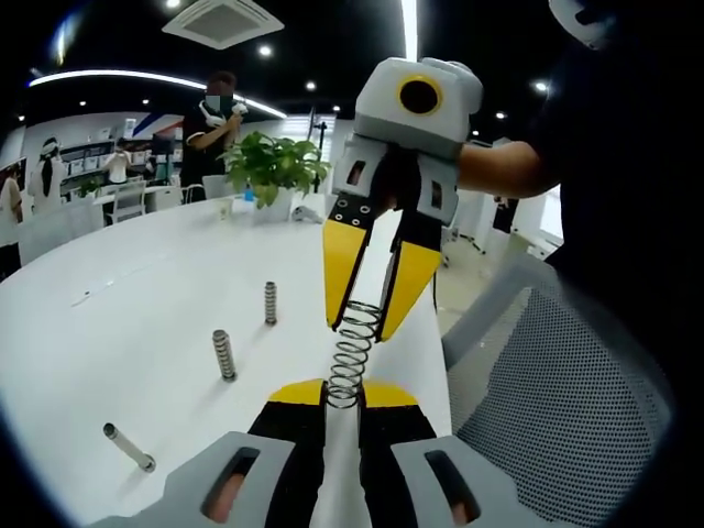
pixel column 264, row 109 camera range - 154 inches
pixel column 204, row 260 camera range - 17 inches
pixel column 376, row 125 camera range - 5 inches
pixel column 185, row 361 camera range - 8 inches
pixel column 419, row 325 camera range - 13 inches
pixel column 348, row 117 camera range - 168 inches
